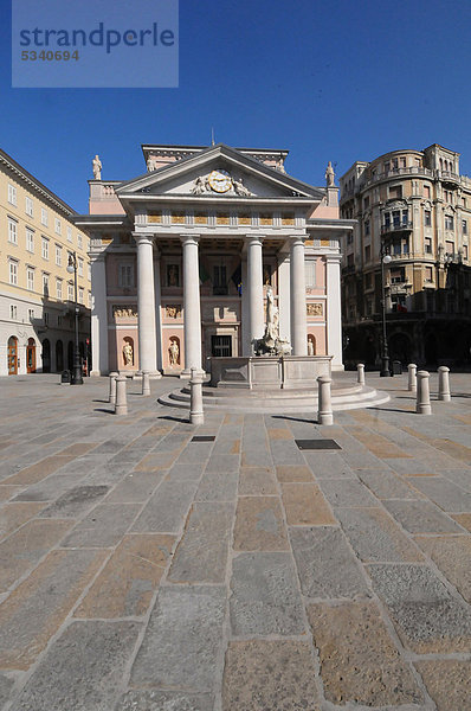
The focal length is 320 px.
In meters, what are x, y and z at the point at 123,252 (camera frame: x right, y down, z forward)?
(-8.81, -8.06, 25.59)

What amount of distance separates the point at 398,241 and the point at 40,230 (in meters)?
38.9

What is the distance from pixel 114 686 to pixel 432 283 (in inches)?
1688

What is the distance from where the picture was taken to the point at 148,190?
856 inches

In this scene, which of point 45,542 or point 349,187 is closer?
point 45,542

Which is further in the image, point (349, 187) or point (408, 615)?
point (349, 187)

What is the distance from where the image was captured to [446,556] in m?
2.64

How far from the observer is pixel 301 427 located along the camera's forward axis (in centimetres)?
724

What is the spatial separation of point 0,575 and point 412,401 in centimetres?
1112

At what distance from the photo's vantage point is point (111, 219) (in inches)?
983

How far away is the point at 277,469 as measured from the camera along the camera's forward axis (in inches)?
183

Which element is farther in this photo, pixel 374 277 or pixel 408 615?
pixel 374 277

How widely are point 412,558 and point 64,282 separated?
1651 inches

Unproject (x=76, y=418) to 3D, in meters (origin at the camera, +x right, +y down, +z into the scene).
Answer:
(-4.26, 1.69, 8.70)

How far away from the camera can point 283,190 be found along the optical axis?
2312 cm

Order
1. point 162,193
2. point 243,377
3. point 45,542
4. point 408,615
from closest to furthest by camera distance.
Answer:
point 408,615 → point 45,542 → point 243,377 → point 162,193

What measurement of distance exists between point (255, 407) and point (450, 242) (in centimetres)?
4068

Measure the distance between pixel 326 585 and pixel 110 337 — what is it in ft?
84.8

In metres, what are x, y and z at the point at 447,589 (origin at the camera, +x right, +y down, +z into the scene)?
(1.49, 1.64, 2.28)

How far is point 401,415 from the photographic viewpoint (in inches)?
330

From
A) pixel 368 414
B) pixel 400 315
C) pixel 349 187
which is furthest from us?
pixel 349 187

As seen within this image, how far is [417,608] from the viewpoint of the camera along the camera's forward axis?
2104mm

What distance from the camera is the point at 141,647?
6.01 feet
